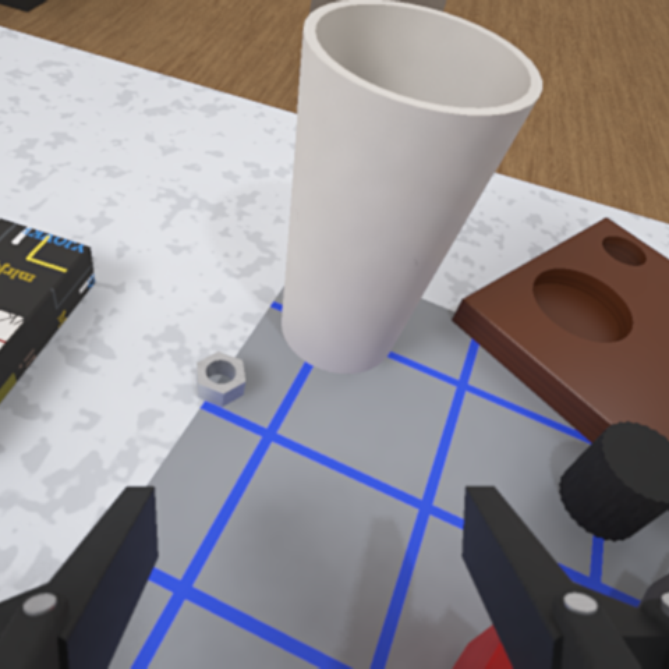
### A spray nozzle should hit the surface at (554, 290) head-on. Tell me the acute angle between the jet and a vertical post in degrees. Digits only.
2

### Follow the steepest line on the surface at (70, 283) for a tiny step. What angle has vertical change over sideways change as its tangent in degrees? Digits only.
89

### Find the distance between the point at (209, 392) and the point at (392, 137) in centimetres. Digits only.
10

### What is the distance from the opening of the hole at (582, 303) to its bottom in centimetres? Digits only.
1

